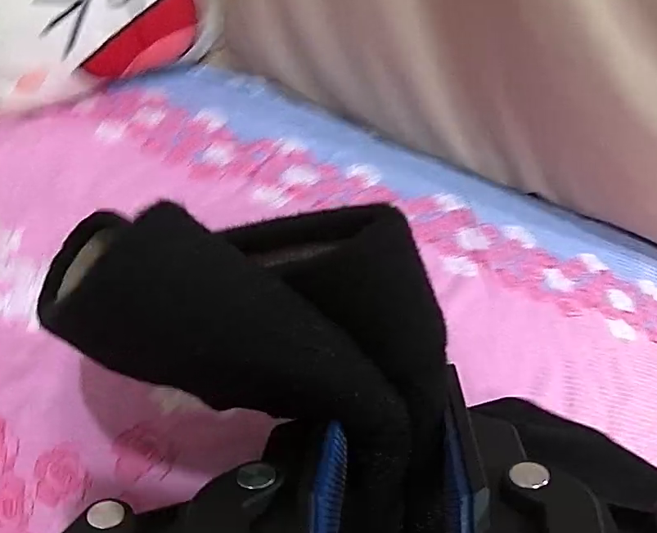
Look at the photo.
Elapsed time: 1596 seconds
Q: Which sits in front relative to the camera, the bed at (600,339) or point (197,51)?
A: I'd say the bed at (600,339).
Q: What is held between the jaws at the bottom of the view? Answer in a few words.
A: A folded black cloth item
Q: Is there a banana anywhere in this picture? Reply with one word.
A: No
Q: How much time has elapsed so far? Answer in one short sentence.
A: So far, 1596 seconds have elapsed.
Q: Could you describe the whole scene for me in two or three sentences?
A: A gripper with blue pads on its jaws is holding a folded piece of black fabric above a pink surface decorated with flowers. A blue band and a strip of pink and white flowers run across the back, with a beige, softly shaded surface beyond. In the top left corner is part of a white object with a cartoon-like face and a red open mouth.
